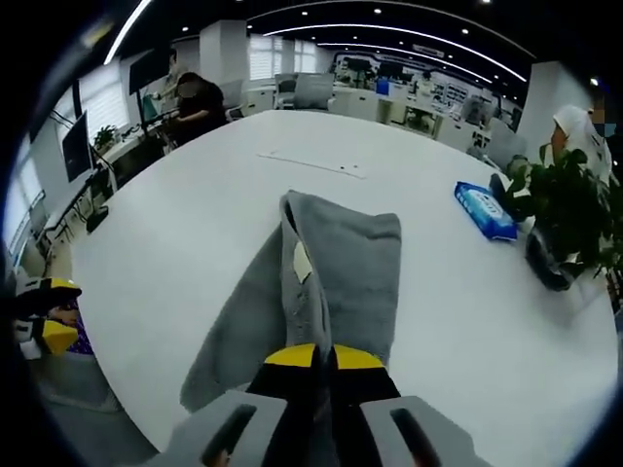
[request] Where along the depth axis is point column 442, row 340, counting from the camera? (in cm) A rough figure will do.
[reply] 20
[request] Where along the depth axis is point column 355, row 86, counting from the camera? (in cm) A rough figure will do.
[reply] 399
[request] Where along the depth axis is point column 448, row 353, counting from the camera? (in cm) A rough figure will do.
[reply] 18
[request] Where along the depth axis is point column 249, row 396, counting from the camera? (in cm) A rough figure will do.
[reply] 5
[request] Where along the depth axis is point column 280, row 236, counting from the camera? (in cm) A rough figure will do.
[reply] 28
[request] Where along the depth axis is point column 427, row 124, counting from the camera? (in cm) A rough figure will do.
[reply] 367
